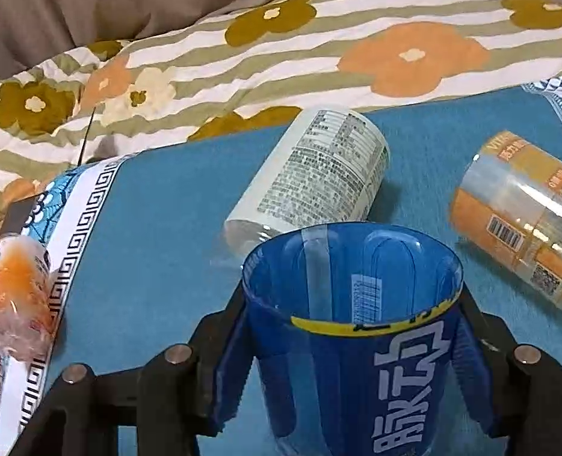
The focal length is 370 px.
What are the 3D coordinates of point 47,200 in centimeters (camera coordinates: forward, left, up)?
(36.0, 26.9, 2.3)

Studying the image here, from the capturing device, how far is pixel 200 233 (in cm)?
25.6

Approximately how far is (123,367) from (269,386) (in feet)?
0.49

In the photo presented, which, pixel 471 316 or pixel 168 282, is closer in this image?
pixel 471 316

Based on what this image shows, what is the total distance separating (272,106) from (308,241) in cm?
58.7

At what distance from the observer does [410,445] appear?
0.10 metres

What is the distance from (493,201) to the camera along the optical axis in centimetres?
13.9

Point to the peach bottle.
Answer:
(18, 291)

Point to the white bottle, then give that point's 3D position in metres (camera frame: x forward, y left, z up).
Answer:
(313, 176), at (0.166, -0.014, 0.023)

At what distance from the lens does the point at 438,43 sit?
0.63 m

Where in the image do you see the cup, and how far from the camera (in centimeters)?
(355, 357), 8.0 centimeters

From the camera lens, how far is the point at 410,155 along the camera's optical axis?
236 millimetres

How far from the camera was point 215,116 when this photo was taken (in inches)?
28.08

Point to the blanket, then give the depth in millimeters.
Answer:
[397,44], 663 millimeters

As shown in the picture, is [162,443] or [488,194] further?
[488,194]

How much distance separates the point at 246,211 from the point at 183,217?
0.398 ft

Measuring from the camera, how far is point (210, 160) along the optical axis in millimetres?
304

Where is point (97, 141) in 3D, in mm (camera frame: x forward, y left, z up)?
(787, 444, 189)

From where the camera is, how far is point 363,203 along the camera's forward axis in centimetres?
17.9

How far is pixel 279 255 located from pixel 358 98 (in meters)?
0.55

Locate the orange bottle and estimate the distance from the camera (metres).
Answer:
(541, 224), 0.122 metres

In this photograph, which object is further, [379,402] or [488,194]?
[488,194]
